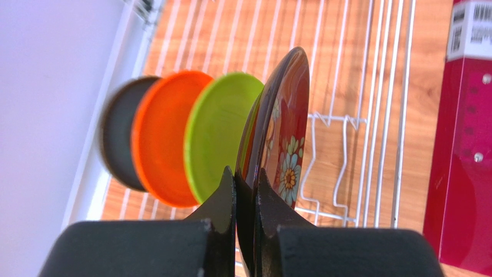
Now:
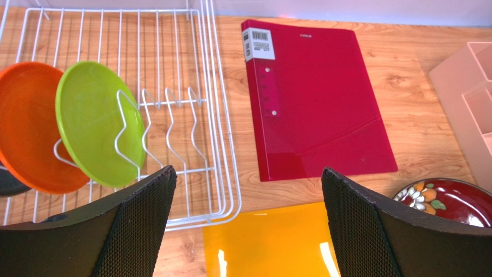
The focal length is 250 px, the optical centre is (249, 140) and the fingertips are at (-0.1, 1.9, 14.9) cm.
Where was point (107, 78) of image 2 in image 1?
[250, 87]
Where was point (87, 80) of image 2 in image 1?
[229, 92]
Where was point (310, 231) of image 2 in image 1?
out of view
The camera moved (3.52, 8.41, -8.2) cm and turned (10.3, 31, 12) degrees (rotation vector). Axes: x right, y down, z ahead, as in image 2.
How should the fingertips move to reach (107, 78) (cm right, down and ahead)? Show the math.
In image 1: (250, 87)
Lens distortion: small
Without the rotation = (250, 87) rotated by (-10.3, -31, -12) degrees = (94, 145)
Parallax in y = 145 - 78 = 67 px
Pixels from centre = 145 - 140 = 5 px
Depth = (focal length * move down - pixels from centre * move ahead) / parallax = (250 * 8.41 - 5 * (-8.2)) / 67 = (2102.5 - (-41)) / 67 = 2143.5 / 67 = 32.0 cm
Right of the camera: about -18.4 cm
Down from the camera: about -8.0 cm
From the fingertips = (right, down, depth) - fingertips = (-18.4, -8.0, 32.0) - (-0.1, 1.9, 14.9) = (-18.3, -9.9, 17.1) cm
Between the fingers? no
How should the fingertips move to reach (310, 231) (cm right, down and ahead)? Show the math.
In image 1: out of view, so can't triangulate
Estimated depth: about 35.8 cm
Right of the camera = (x - centre x) * depth / focal length = (310 - 249) * 35.8 / 250 = 8.7 cm
Down from the camera = (y - centre y) * depth / focal length = (231 - 140) * 35.8 / 250 = 13.0 cm
From the fingertips = (right, down, depth) - fingertips = (8.7, 13.0, 35.8) - (-0.1, 1.9, 14.9) = (8.8, 11.1, 20.9) cm
Between the fingers? no
